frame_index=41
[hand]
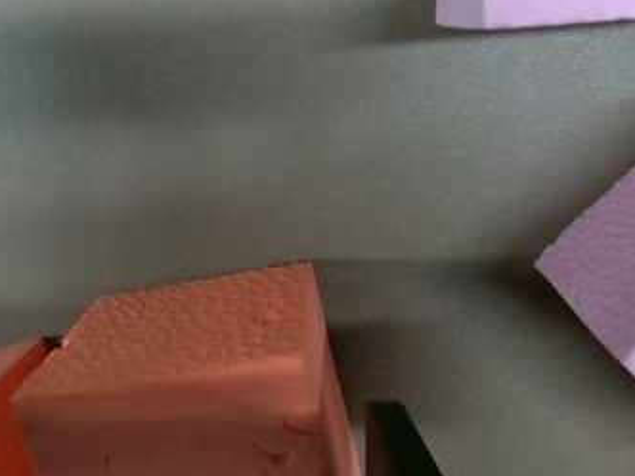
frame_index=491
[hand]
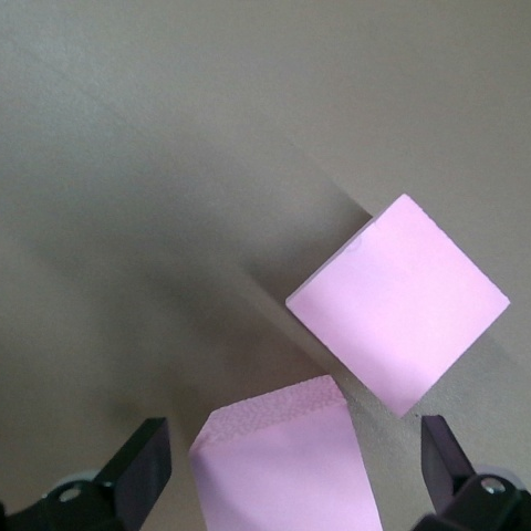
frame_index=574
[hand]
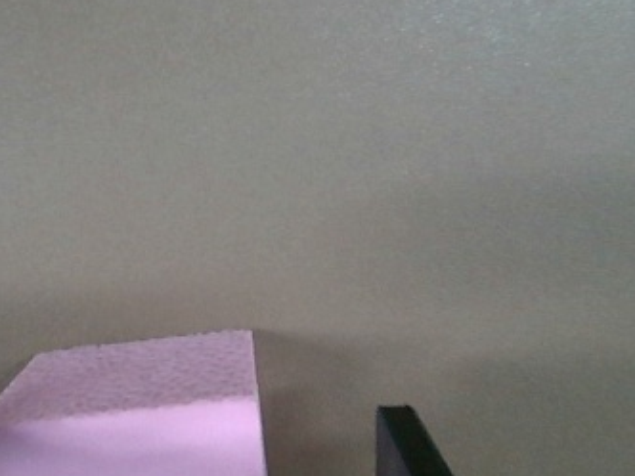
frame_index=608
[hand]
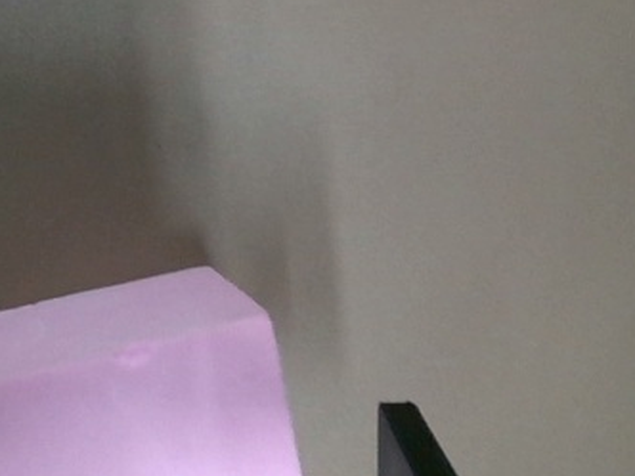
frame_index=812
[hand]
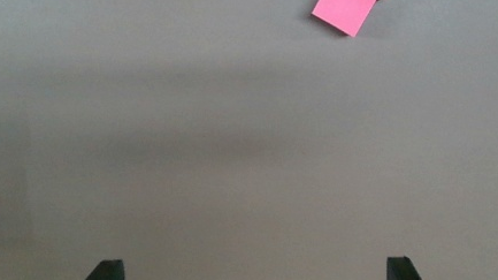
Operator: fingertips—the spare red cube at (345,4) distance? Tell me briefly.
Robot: 16.6 in.
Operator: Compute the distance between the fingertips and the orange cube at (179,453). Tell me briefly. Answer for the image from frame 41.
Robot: The gap is 0.9 in.
